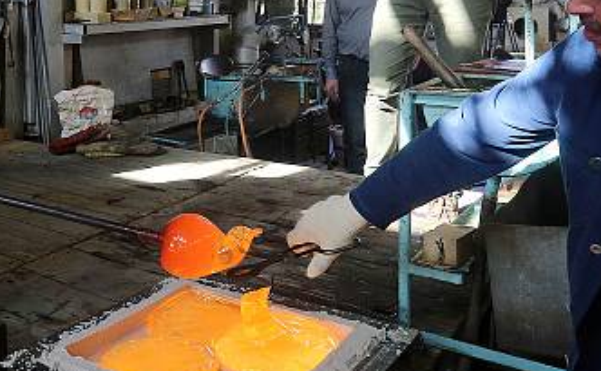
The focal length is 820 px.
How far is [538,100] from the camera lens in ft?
5.54

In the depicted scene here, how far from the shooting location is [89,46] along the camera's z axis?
243 inches

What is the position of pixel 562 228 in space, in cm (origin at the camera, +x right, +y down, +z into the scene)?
(67, 11, 231)

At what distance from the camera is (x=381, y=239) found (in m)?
3.45

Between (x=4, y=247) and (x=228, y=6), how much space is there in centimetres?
515

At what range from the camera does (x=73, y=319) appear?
2.54 m

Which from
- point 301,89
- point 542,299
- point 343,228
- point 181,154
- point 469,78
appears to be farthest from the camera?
point 301,89

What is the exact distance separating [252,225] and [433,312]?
113cm

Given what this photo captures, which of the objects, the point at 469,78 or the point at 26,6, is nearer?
the point at 469,78

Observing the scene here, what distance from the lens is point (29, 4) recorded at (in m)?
5.65

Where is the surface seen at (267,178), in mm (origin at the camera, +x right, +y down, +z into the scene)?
(-194, -41, 4537)

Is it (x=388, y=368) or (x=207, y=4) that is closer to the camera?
(x=388, y=368)

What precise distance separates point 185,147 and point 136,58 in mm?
1340

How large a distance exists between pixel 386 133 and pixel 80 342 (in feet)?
7.19

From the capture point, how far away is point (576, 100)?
63.9 inches

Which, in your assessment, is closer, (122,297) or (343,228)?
(343,228)

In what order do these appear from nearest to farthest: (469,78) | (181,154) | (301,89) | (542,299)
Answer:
(542,299) < (469,78) < (181,154) < (301,89)

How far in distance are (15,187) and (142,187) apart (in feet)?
2.33

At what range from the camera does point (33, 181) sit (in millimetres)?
4469

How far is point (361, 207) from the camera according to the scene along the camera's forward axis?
1759 millimetres

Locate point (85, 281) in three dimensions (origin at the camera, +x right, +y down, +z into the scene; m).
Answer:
(-0.77, 0.35, 2.87)

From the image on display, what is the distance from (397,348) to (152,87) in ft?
17.9

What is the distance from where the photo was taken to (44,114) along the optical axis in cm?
569
